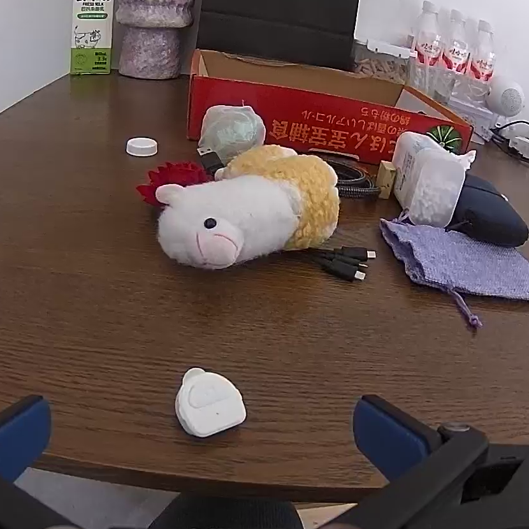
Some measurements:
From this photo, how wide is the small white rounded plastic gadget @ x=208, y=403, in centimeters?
~2.8 centimetres

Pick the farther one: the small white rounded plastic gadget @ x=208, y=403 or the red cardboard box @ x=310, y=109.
the red cardboard box

